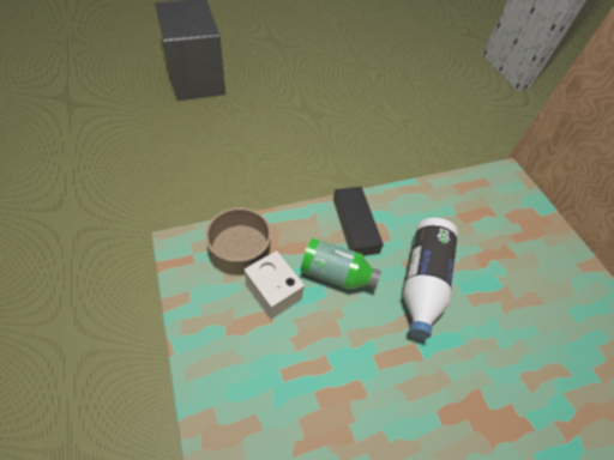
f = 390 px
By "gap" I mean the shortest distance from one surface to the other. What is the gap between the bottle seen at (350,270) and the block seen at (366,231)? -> Around 0.010 m
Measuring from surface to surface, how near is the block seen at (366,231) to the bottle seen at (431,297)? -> Around 0.046 m
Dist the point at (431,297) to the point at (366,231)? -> Around 0.156 m
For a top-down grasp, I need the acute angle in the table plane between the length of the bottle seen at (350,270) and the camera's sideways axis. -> Around 20°
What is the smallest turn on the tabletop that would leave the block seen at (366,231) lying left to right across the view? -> Around 78°
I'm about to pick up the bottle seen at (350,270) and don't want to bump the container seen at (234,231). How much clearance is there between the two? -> Around 0.059 m
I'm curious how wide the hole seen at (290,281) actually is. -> Around 0.015 m
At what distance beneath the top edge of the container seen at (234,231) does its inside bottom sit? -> Around 0.045 m
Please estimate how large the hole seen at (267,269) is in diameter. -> Around 0.025 m
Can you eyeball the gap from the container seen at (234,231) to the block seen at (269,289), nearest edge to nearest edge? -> Around 0.009 m
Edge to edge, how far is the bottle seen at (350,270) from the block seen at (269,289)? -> Around 0.019 m
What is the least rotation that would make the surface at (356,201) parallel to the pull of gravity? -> Around 90°
